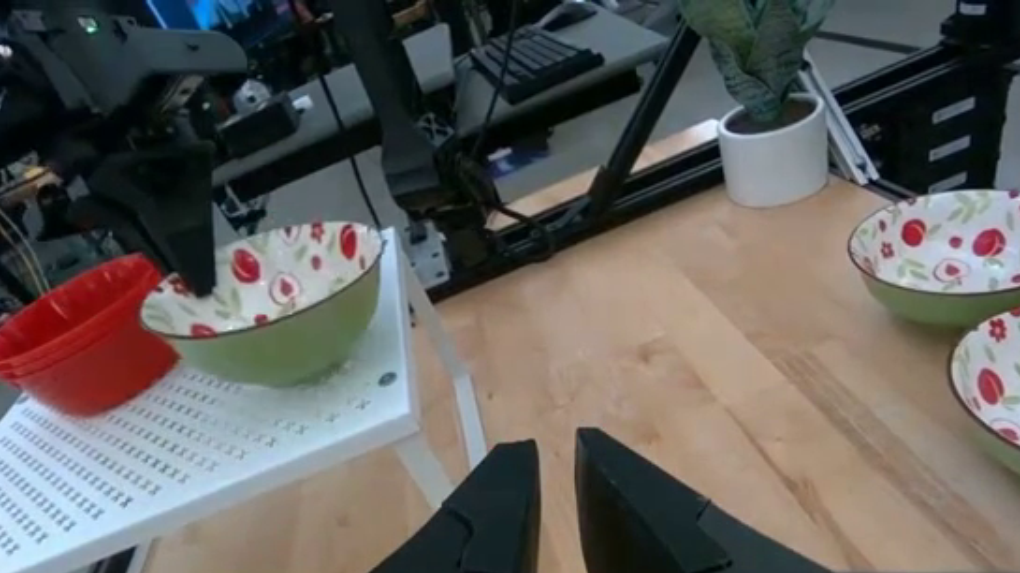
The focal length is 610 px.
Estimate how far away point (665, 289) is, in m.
0.548
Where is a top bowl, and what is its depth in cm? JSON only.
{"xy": [268, 334], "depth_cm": 26.5}
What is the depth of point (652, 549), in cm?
6.6
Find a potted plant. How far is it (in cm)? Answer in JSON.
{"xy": [758, 30], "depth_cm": 50.7}
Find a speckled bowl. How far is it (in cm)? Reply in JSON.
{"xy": [1017, 364], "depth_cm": 32.3}
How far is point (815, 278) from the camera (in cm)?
48.6
